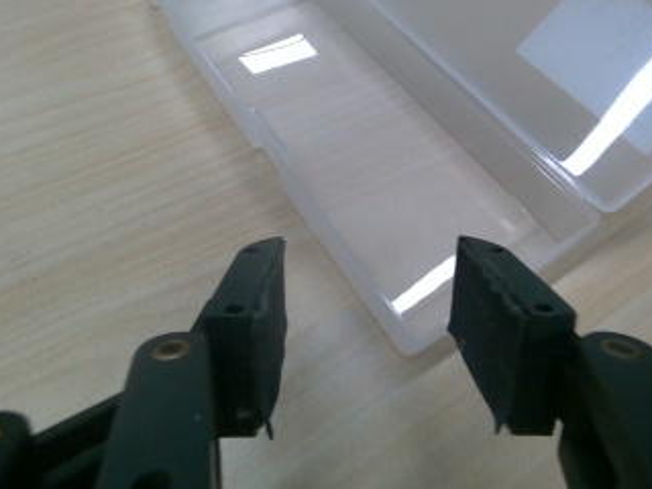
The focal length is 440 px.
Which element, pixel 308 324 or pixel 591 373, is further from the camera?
pixel 308 324

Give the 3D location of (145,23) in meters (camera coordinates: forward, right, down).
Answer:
(0.206, -0.084, -0.104)

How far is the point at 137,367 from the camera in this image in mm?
64

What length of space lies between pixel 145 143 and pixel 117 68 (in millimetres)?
48

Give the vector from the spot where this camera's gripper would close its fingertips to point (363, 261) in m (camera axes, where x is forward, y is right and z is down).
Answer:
(0.034, 0.002, -0.002)

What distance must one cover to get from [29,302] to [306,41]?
153mm

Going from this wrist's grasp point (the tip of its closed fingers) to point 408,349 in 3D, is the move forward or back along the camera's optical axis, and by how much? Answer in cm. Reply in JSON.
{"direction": "forward", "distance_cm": 2.0}

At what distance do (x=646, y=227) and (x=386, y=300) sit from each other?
0.324ft

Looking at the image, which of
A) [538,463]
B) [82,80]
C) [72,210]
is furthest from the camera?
[82,80]

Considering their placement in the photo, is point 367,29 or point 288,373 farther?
point 367,29

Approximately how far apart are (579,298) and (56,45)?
0.237 meters

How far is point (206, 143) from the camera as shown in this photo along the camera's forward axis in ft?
0.562

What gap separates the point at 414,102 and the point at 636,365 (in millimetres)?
143

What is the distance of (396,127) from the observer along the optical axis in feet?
0.578

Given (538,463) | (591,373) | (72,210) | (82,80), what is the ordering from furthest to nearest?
(82,80), (72,210), (538,463), (591,373)

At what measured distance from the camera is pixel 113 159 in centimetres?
16.7

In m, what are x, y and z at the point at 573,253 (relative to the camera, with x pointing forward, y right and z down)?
(0.149, 0.084, 0.003)

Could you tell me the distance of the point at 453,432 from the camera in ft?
0.400

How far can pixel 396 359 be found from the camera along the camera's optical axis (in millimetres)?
131

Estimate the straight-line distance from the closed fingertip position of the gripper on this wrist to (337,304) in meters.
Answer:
0.029

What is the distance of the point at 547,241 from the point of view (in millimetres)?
152

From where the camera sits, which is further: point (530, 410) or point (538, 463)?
point (538, 463)

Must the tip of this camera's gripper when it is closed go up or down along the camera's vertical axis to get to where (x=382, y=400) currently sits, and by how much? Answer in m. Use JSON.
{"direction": "down", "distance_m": 0.037}

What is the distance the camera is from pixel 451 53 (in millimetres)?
198

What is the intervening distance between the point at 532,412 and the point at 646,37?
0.706ft

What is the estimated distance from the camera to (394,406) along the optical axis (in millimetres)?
125

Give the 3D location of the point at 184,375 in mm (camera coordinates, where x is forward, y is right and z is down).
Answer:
(62, -20, 19)
